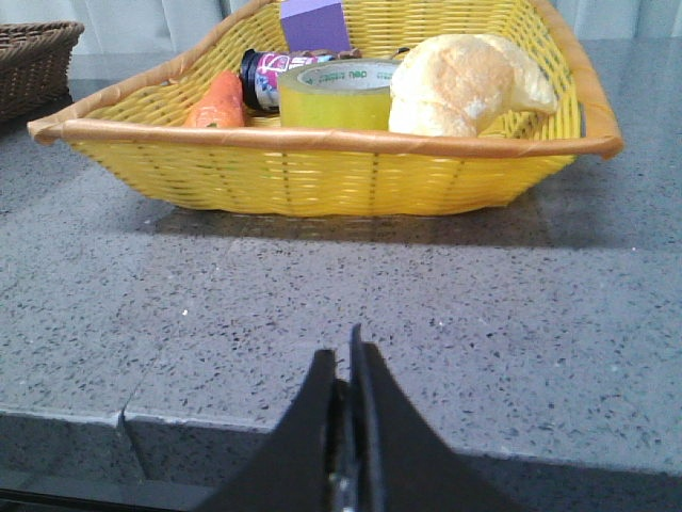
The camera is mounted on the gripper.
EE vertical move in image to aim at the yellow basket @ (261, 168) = Up.
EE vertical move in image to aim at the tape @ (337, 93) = Up.
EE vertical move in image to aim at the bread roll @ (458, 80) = Up.
